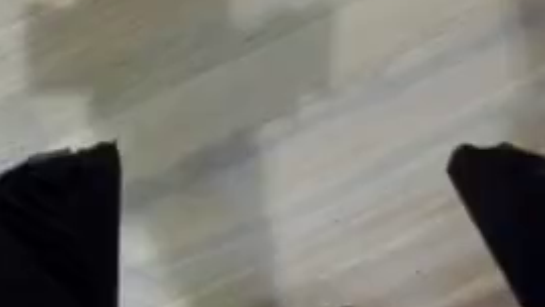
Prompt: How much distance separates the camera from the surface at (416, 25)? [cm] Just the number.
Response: 51

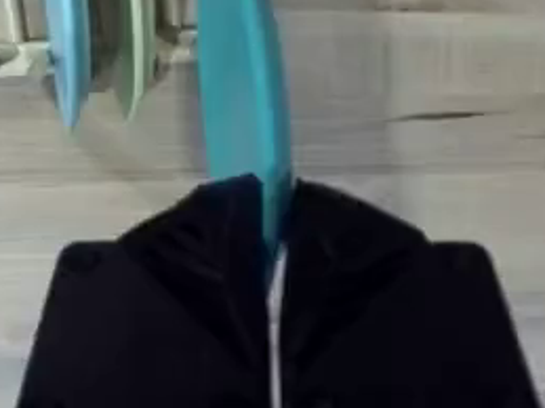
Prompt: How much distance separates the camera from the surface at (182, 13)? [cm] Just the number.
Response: 39

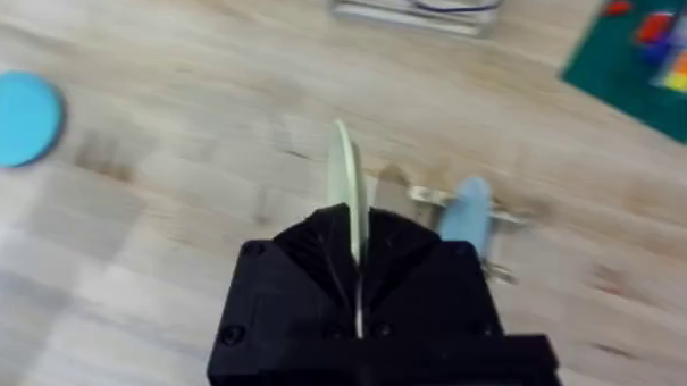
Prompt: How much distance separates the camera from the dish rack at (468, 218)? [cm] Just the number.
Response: 38

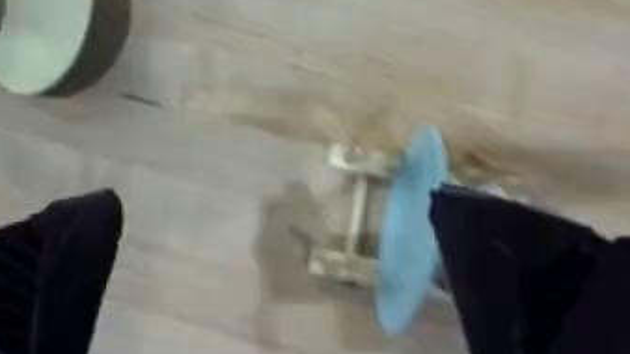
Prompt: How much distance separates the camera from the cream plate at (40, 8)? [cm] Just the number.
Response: 44

